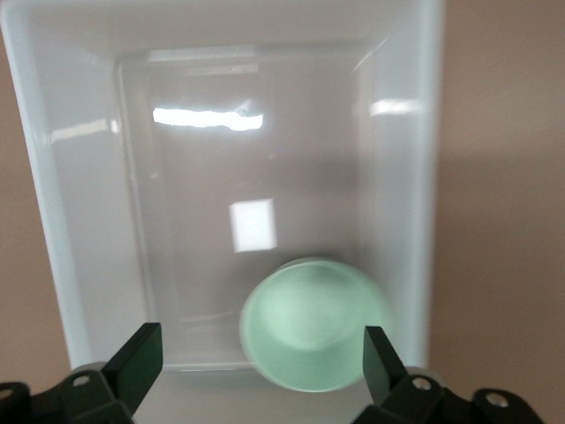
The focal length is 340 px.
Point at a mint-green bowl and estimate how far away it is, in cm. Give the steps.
Location: (313, 322)
Edge pixels: (272, 381), (355, 269)
Apparent span = sqrt((355 - 272)**2 + (381 - 269)**2) = 139 px
True span ~ 12.7 cm
Depth = focal length * true span / apparent span = 340 * 12.7 / 139 = 31.1 cm
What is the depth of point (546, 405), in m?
0.351
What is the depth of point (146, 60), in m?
0.286
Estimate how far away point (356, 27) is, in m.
0.273
